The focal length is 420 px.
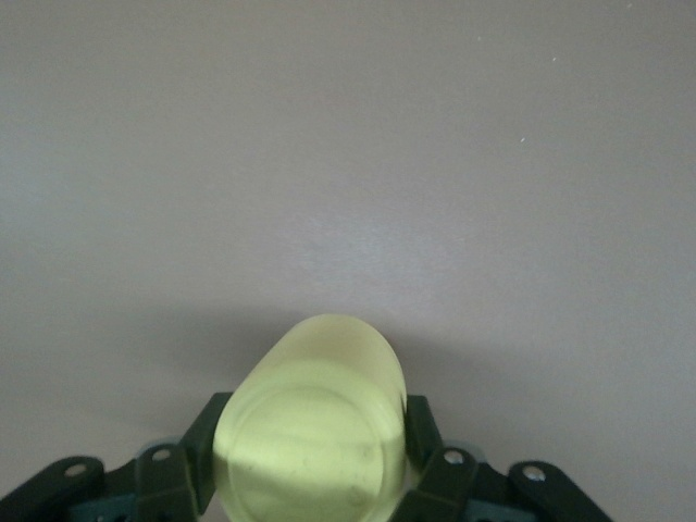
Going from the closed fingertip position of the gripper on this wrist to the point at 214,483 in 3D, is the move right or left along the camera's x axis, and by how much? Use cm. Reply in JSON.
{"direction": "left", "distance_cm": 3.1}

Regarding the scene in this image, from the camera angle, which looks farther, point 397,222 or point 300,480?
point 397,222

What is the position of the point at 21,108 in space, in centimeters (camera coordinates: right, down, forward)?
(-20.1, -9.4, 25.4)

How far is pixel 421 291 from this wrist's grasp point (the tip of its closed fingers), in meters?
0.098

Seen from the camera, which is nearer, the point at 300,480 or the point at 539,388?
the point at 300,480

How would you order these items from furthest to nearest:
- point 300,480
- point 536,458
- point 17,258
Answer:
point 17,258 → point 536,458 → point 300,480

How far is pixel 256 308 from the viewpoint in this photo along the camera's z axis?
23.7 cm

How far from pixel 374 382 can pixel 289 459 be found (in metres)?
0.031

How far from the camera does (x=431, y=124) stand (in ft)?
0.802

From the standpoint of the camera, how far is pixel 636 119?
0.241 m

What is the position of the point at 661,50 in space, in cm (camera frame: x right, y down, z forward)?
(18.2, -12.4, 24.4)

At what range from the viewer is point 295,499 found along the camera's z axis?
115 millimetres

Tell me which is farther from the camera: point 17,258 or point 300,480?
point 17,258

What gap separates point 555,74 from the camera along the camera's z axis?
0.804ft

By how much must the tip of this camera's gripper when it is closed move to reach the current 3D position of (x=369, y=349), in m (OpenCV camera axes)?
(0.018, -0.025, 0.002)

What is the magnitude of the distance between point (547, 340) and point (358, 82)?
0.183 meters

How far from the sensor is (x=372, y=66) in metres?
0.249

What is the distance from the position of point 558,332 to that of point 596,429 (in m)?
0.055

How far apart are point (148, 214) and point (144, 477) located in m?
0.175

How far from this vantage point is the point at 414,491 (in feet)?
0.311

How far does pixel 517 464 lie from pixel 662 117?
9.18 inches

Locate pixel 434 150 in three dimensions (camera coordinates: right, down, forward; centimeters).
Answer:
(4.8, -6.5, 24.3)

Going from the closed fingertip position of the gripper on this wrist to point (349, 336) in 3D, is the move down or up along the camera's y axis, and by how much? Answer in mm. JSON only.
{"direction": "up", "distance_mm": 29}

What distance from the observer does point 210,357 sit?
0.773 feet

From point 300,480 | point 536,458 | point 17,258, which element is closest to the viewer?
point 300,480

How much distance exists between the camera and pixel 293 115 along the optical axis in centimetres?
24.8

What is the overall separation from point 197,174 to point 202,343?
98mm
